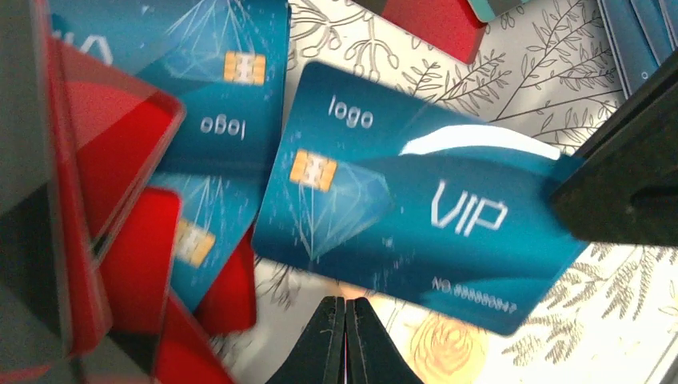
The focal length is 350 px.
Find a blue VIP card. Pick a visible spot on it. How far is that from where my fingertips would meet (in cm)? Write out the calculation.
Where the fingertips would meet: pixel (347, 316), depth ≈ 9.5 cm
Blue VIP card: pixel (405, 211), depth ≈ 9.4 cm
Forward = object depth - fingertip depth = 9.4 - 9.5 = -0.1 cm
Right of the fingertips ≈ 1.6 cm
Down from the fingertips ≈ -2.9 cm
Distance = √(forward² + right² + down²) = √((-0.1)² + 1.6² + (-2.9)²) = 3.3 cm
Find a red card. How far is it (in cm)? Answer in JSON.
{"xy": [125, 115], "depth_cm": 8.5}
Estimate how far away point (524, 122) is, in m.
0.123
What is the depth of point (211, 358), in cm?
8.8
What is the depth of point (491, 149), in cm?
8.9
